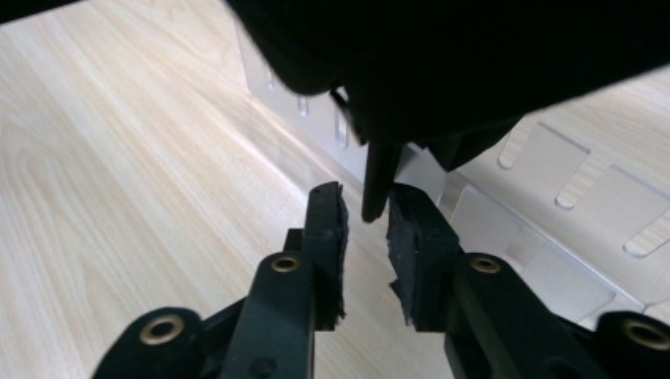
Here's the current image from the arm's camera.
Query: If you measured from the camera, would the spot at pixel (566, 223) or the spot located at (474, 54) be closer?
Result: the spot located at (474, 54)
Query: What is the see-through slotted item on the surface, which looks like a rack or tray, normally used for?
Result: It is normally used for holding or organising things.
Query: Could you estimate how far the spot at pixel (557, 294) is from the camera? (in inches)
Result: 7.1 inches
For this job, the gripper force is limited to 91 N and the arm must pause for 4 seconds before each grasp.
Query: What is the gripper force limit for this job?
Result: 91 N
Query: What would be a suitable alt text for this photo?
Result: A black two-fingered gripper reaches toward a dark object above a pale wood-grain surface with a clear slotted plastic item.
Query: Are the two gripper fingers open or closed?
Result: Open, with a gap between
